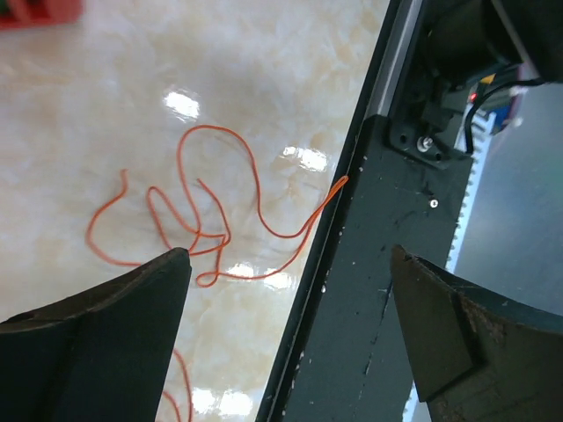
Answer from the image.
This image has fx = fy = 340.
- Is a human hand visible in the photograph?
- No
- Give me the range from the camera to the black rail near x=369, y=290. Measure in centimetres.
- ~28.6 cm
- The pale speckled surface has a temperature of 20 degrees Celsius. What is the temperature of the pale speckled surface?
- 20 degrees Celsius
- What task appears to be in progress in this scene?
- Possibly picking up a thin strand
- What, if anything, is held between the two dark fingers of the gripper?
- Nothing visible
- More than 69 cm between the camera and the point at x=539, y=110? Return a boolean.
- false
